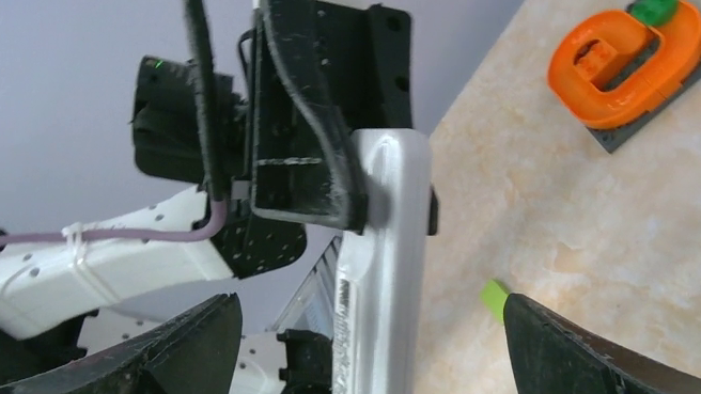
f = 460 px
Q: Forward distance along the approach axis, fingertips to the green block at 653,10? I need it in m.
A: That'd be 0.349 metres.
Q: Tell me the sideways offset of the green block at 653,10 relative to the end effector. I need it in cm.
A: 25.3 centimetres right.
